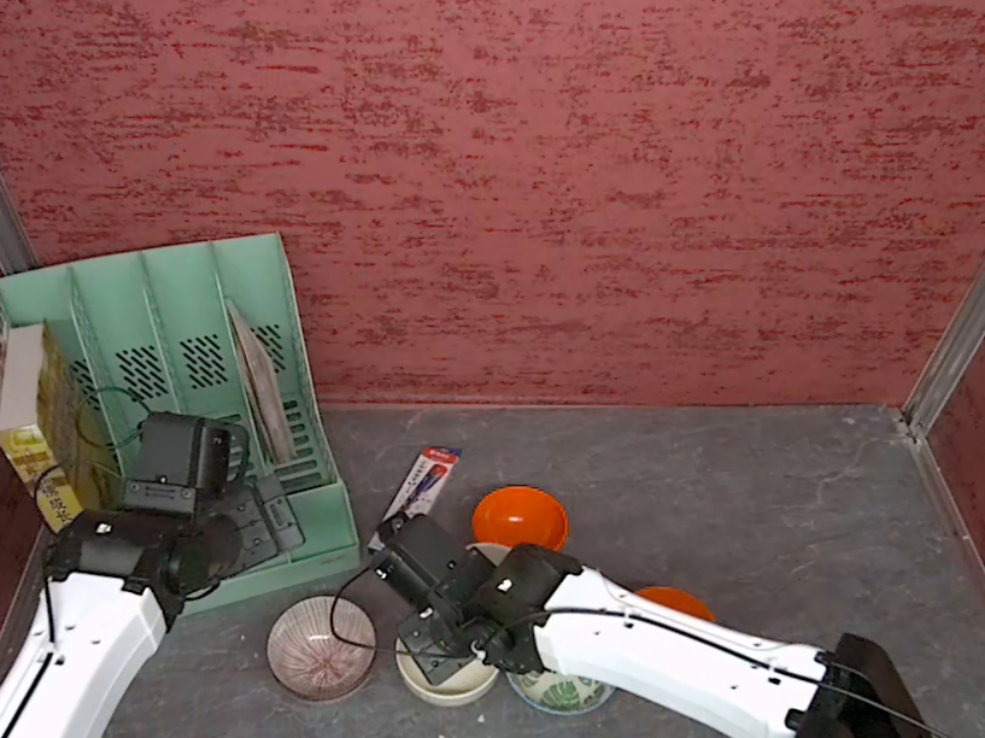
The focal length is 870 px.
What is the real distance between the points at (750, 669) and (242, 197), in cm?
78.9
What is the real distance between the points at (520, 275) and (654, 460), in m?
0.310
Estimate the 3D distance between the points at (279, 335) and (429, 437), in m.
0.243
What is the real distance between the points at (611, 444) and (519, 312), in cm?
22.2
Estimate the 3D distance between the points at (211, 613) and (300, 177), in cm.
51.3
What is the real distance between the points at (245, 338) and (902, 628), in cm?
84.9
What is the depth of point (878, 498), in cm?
114.3
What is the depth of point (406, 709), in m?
0.945
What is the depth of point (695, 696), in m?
0.541
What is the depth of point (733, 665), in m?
0.526
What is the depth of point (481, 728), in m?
0.936
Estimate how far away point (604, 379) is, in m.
1.239
